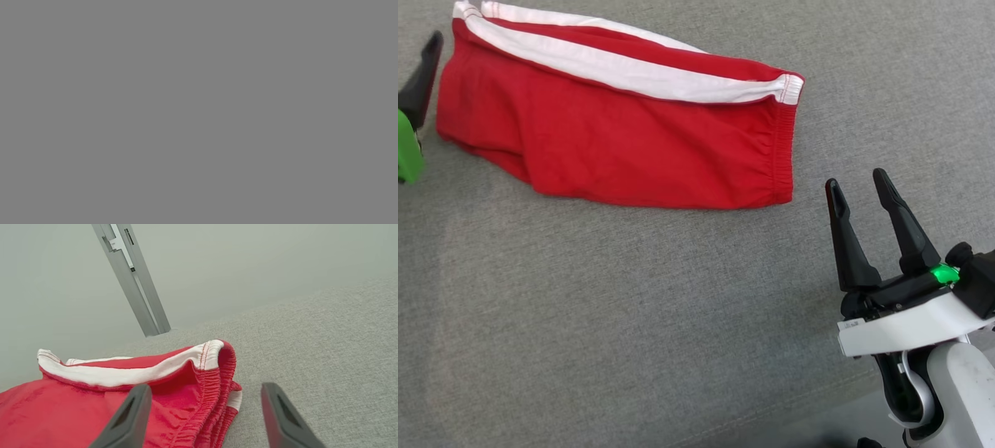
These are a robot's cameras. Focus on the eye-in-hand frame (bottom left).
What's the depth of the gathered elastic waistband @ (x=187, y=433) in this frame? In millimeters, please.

roughly 171 millimeters

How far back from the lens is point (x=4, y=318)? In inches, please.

roughly 29.0 inches

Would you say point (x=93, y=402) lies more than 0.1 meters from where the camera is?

yes

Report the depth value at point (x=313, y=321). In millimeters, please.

roughly 322 millimeters

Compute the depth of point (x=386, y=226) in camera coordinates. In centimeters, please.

roughly 64.1 centimeters

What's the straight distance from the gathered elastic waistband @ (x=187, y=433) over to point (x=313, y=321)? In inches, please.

roughly 8.6 inches

